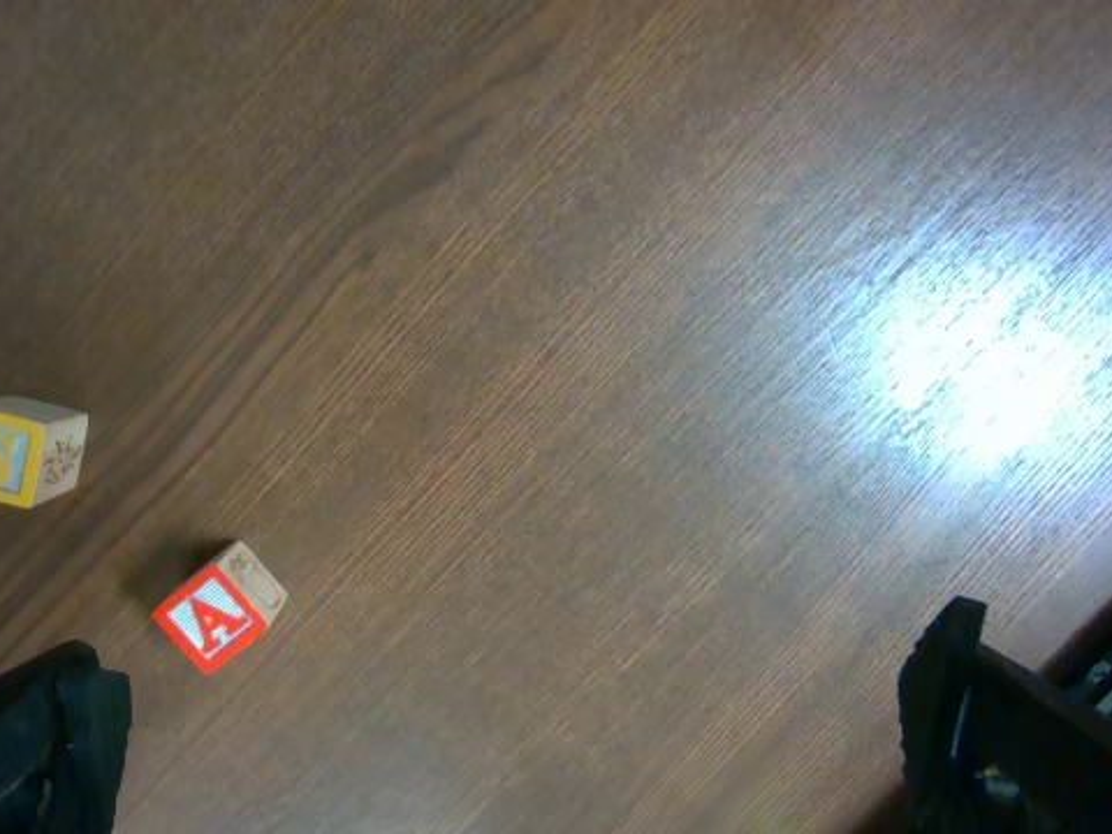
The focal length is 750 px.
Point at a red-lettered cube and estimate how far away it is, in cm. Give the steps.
Pixel: (216, 615)
Endpoints: (180, 644), (267, 572)
Size in pixels = √((267 - 180)² + (644 - 572)²) = 113 px
Actual size ≈ 3.9 cm
Distance from the camera = focal length × actual size / size in pixels = 750 × 3.9 / 113 = 25.9 cm
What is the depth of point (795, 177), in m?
0.279
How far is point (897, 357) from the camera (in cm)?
28.8
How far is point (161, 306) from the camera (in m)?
0.279
